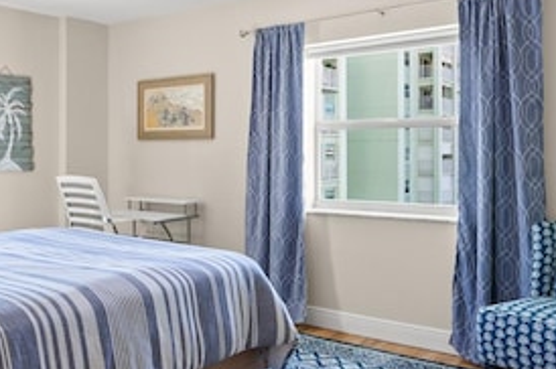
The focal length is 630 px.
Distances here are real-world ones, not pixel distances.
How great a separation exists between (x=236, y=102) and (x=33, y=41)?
1.70 meters

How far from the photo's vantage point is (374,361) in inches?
144

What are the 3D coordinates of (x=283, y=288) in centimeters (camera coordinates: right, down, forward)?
(2, 70, 434)

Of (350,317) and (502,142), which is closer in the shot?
(502,142)

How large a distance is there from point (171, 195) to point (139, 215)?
23.8 inches

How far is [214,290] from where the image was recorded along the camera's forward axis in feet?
8.42

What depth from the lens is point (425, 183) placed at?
413 centimetres

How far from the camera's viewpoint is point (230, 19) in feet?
15.2

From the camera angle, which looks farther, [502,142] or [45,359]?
[502,142]

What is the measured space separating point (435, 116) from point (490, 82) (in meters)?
0.56

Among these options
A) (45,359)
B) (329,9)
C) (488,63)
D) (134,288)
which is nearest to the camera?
(45,359)

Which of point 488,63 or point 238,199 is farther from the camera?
point 238,199

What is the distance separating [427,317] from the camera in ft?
13.0

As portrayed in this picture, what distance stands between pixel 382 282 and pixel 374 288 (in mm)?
71

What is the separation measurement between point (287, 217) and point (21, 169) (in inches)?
82.7

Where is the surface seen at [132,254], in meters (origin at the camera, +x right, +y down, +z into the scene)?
(-0.65, 0.31, 2.76)

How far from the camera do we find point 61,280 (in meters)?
2.20

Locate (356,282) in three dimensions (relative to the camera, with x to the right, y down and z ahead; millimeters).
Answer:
(482, 627, 4211)

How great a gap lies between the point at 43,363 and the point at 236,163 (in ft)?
9.61

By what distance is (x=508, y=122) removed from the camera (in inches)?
140

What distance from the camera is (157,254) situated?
2.77 meters

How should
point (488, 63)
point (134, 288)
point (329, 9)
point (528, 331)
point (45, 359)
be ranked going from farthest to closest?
point (329, 9) > point (488, 63) > point (528, 331) > point (134, 288) > point (45, 359)

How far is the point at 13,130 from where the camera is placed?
461 cm
